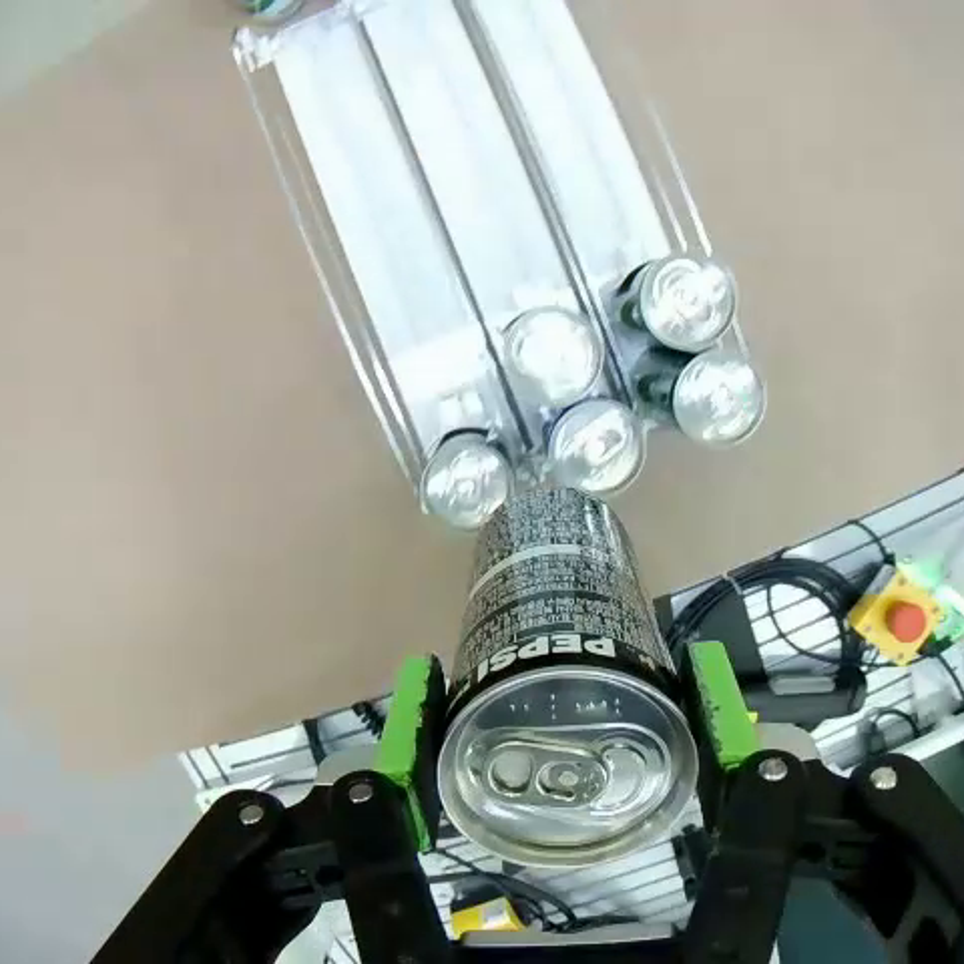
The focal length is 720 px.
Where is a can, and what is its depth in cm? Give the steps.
Position in the image: (681, 300)
Opposite edges: (636, 272), (728, 326)
Apparent span = sqrt((728 - 636)**2 + (326 - 272)**2) = 107 px
Actual span ~ 5.6 cm
Distance = focal length * actual span / apparent span = 720 * 5.6 / 107 = 37.7 cm
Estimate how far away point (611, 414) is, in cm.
37.4
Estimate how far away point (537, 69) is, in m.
0.45
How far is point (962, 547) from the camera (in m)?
0.69
